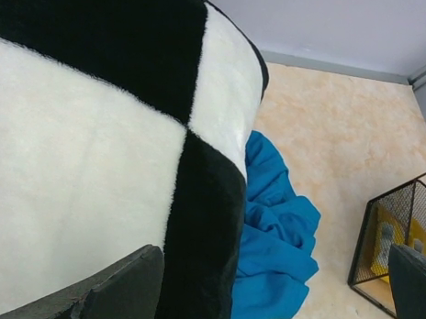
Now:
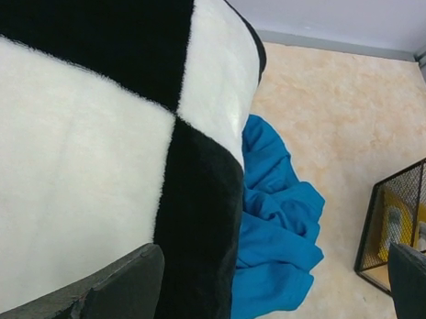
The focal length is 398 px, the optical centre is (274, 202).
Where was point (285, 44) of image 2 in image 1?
[285, 65]
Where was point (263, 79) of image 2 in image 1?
[265, 97]
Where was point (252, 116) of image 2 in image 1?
[253, 132]
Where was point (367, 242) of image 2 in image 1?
[361, 256]
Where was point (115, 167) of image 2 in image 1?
[132, 173]
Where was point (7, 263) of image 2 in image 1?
[34, 258]
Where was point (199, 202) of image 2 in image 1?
[206, 209]
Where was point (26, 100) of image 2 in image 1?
[54, 109]
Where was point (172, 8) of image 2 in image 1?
[185, 29]
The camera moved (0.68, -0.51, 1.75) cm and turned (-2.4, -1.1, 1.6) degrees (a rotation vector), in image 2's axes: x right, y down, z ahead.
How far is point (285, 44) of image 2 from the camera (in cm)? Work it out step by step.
In image 1: (285, 65)
Lens distortion: small
With the camera's turn undone = (285, 65) rotated by (2.4, 1.1, -1.6) degrees = (289, 46)
Shift in x = 289 - 285 = 4 px, too small to triangulate
Depth by eye ≈ 63.3 cm
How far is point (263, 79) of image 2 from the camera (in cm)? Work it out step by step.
In image 1: (265, 97)
Lens distortion: small
With the camera's turn undone = (265, 97) rotated by (2.4, 1.1, -1.6) degrees = (269, 79)
Shift in x = 269 - 263 = 6 px, too small to triangulate
Depth by eye ≈ 56.9 cm
